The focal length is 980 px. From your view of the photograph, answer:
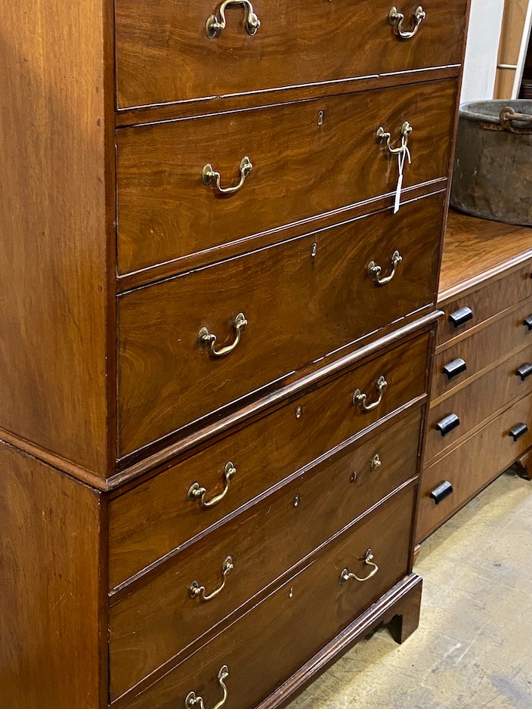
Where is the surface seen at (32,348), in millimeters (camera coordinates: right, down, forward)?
(-321, -9, 1334)

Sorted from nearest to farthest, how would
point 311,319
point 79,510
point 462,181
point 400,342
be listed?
point 79,510 < point 311,319 < point 400,342 < point 462,181

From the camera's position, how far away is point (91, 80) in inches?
44.6

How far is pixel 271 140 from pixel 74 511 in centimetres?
60

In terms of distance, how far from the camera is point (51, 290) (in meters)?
1.28

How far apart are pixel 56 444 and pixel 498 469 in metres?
1.77

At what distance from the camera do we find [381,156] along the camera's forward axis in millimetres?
1722

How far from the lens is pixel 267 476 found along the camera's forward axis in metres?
1.68

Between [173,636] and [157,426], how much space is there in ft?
1.22

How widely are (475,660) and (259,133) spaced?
55.0 inches

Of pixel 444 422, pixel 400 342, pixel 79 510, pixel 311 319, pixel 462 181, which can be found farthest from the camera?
pixel 462 181

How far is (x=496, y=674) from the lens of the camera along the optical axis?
223 cm

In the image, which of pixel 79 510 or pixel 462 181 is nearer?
pixel 79 510

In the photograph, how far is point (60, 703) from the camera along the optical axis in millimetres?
1496

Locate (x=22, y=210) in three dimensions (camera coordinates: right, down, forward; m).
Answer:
(-0.32, -0.19, 1.27)

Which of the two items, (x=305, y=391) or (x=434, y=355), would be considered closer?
(x=305, y=391)

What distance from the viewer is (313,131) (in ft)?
5.00

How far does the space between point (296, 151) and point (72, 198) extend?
0.43 meters

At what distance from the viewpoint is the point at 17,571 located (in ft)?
4.87

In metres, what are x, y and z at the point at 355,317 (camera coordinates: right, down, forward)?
(0.16, -0.07, 1.80)

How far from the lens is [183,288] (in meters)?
1.35

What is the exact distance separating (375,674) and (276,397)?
871mm

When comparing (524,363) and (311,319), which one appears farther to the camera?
(524,363)
